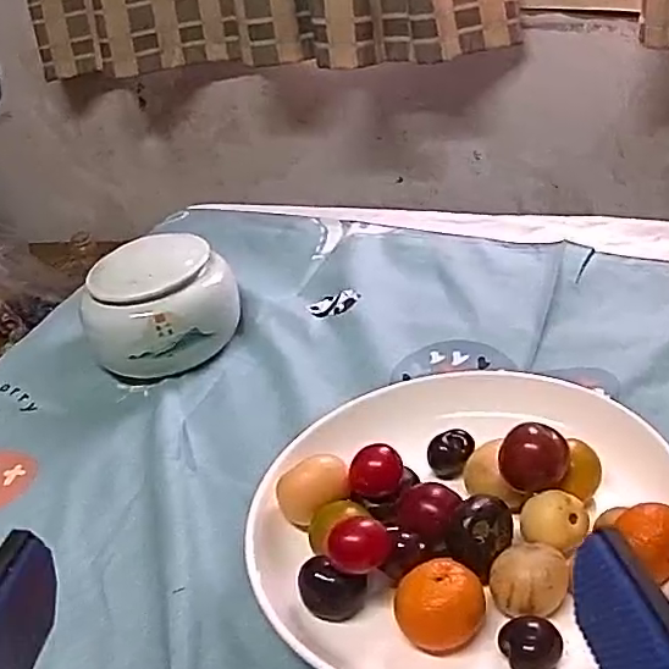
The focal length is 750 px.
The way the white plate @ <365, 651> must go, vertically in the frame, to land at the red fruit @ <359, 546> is up.
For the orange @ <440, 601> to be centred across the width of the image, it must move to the left.
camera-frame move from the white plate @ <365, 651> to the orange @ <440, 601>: 1.4 inches right, 1.3 inches up and 0.7 inches back
